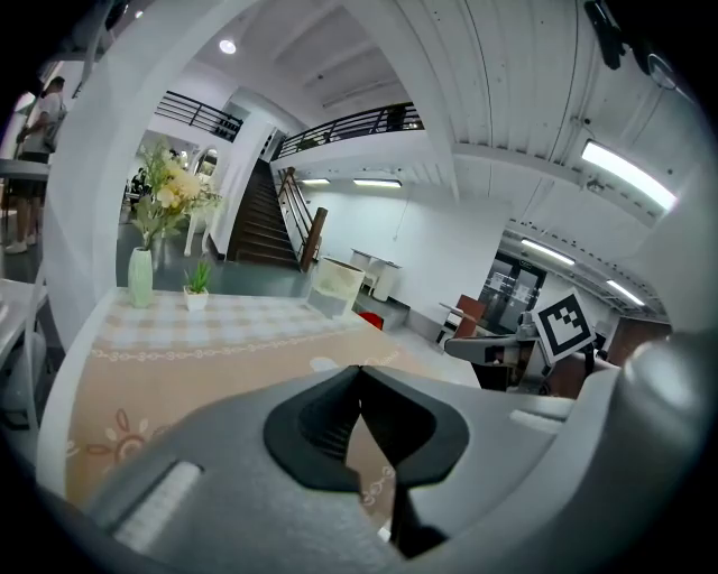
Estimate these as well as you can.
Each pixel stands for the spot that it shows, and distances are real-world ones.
Euclidean the spot at pixel x=258, y=345–the spot at pixel x=380, y=132: 336cm
foreground pick, the spot at pixel x=330, y=200 vs the spot at pixel x=450, y=165: the spot at pixel x=450, y=165
lens-to-spot at pixel x=406, y=289 distance: 325cm
nearest pick (the spot at pixel x=380, y=132, the spot at pixel x=258, y=345): the spot at pixel x=258, y=345
